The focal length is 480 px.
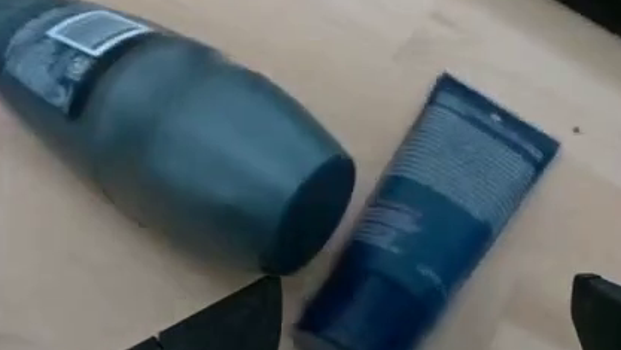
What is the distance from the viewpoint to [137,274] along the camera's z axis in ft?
0.415

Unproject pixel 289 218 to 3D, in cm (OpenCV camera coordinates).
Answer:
(-0.4, 0.9, 9.6)

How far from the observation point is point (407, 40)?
16.3cm

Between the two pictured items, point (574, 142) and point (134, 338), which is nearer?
point (134, 338)

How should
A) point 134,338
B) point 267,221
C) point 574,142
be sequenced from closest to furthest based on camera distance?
point 267,221
point 134,338
point 574,142

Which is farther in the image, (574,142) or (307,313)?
(574,142)

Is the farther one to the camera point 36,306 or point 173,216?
point 36,306

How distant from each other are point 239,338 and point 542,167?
0.107 m

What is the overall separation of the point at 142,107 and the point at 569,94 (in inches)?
5.30

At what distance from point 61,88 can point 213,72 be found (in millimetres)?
33

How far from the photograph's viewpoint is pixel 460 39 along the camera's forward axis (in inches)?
6.47

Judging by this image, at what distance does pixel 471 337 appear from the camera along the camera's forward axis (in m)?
0.121

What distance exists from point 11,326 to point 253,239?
0.068 m

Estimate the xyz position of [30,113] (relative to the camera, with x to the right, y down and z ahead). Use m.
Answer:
(-0.060, -0.013, 0.115)

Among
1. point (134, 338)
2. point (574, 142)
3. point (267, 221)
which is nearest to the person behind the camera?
point (267, 221)

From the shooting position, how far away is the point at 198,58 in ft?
0.346

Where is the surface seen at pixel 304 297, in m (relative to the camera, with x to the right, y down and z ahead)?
(-0.001, 0.032, 0.125)

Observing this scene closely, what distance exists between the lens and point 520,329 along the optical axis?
122 mm

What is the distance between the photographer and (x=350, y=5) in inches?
6.62

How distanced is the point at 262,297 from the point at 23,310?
6.7 centimetres

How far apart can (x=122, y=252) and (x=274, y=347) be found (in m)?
0.053

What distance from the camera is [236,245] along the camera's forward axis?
0.099 metres

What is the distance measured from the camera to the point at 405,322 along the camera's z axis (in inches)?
4.21
